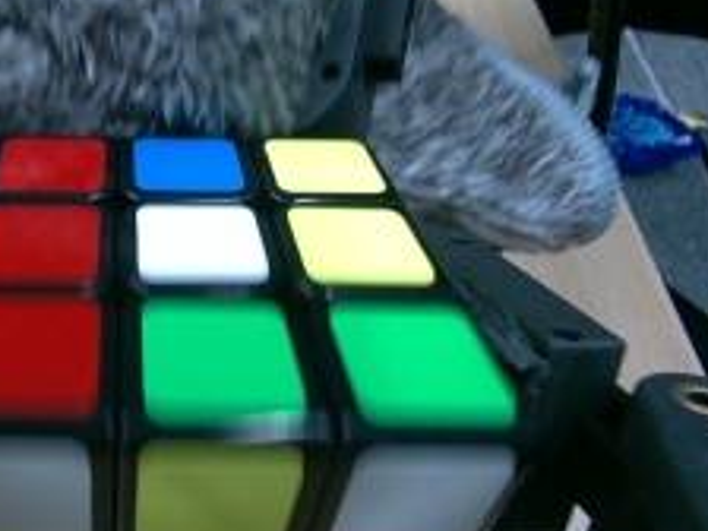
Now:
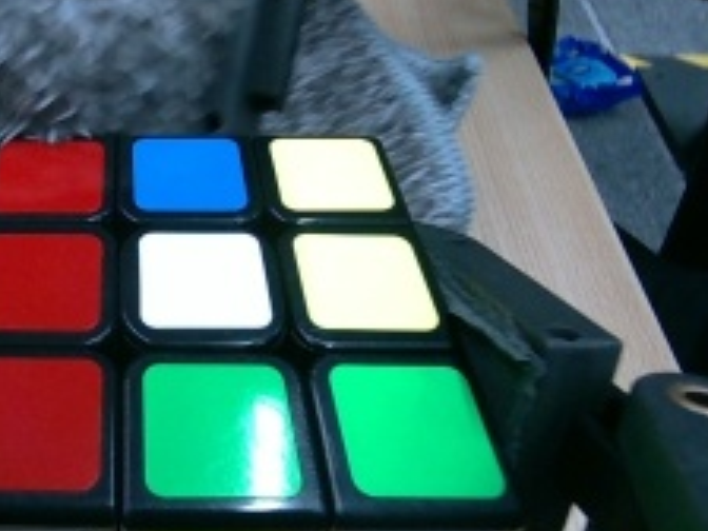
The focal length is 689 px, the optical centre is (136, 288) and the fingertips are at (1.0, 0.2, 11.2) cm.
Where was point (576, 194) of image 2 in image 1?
[628, 255]
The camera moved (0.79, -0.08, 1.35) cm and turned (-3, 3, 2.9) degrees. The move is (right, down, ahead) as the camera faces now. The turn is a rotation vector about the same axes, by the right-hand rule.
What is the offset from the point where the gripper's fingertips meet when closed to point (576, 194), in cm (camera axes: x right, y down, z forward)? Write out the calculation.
In image 1: (628, 255)
Lens distortion: small
With the camera's turn undone = (628, 255) rotated by (3, -3, -2.9) degrees = (575, 197)
Parallax in y = 197 − 194 = 3 px, too small to triangulate
Depth by eye ≈ 23.8 cm
Right of the camera ≈ 15.4 cm
Down from the camera ≈ -3.3 cm
Offset = (right, down, depth) − fingertips = (15.4, -3.3, 23.8) − (1.0, 0.2, 11.2) = (14.4, -3.5, 12.6) cm
If I closed now, would that point be between the fingertips? no
